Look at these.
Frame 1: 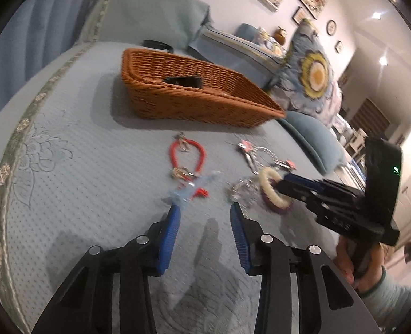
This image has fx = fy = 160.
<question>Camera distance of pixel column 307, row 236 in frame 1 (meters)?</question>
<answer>0.178</answer>
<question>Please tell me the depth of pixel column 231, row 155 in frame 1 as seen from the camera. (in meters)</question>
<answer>0.222</answer>
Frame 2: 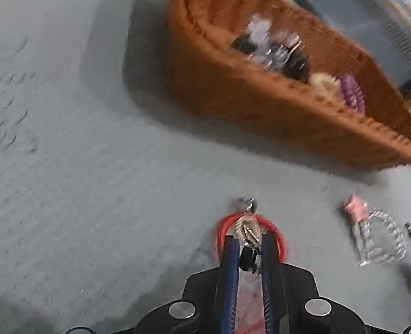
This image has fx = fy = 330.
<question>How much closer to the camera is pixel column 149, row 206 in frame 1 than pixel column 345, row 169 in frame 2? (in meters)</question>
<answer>0.160</answer>
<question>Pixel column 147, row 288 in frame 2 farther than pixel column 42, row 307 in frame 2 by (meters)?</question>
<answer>0.027</answer>
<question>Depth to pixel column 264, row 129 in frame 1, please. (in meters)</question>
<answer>0.348</answer>
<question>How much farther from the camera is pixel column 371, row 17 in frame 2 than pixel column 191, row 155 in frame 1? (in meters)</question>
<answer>0.434</answer>
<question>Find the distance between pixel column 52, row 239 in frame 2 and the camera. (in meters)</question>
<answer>0.130</answer>
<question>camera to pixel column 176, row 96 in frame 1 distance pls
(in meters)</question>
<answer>0.169</answer>
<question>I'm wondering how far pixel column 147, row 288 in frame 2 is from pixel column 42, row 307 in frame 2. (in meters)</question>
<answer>0.047</answer>
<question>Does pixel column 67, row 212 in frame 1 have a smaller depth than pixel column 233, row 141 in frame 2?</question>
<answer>yes</answer>
